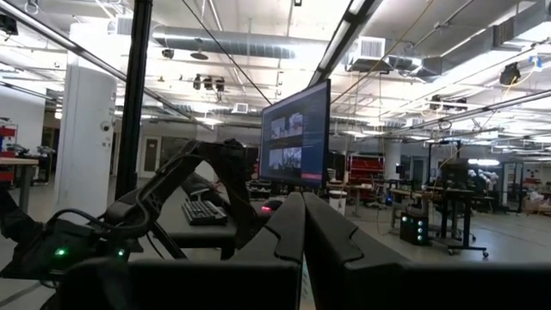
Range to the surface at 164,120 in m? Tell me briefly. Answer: Close to 5.60 metres.
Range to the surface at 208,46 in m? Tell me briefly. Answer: Close to 3.79 metres.
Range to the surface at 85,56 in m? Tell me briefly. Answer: Close to 3.81 metres.
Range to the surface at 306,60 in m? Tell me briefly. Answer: Close to 3.82 metres.
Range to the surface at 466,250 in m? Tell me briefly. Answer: Close to 4.14 metres.
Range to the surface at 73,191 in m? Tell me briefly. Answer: Close to 3.70 metres.
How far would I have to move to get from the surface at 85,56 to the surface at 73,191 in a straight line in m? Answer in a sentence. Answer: I get 1.85 metres.
